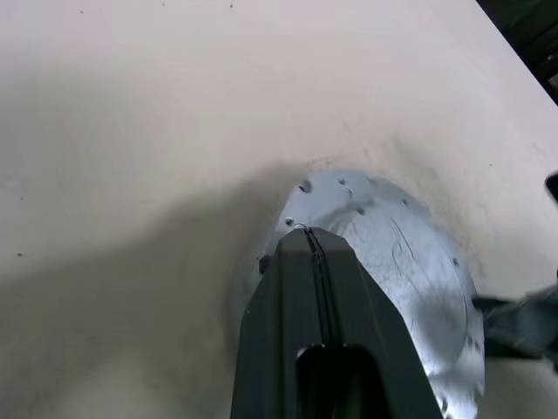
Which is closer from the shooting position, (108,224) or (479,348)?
(108,224)

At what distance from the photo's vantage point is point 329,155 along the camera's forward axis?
0.589 ft

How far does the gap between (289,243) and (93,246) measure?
64 millimetres

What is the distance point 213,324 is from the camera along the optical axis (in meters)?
0.112

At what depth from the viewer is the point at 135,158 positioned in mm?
123

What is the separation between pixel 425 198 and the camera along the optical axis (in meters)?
0.210

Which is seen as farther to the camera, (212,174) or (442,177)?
(442,177)

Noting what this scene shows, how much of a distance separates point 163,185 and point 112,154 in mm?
20

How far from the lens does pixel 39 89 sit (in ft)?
0.382

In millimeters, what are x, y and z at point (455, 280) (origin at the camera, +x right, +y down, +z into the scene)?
(71, 28, 137)

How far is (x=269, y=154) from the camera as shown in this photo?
0.517 feet

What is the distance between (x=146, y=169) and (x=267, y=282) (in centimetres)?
7.6

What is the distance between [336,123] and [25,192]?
0.148 meters

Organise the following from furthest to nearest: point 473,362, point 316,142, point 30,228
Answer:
point 316,142, point 473,362, point 30,228

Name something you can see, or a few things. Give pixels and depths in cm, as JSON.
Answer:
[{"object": "lid", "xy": [397, 261], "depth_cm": 12.1}]

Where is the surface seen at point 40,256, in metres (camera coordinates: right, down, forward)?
(-0.068, 0.013, 0.098)

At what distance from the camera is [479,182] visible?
0.847 ft

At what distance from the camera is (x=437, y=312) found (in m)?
0.128
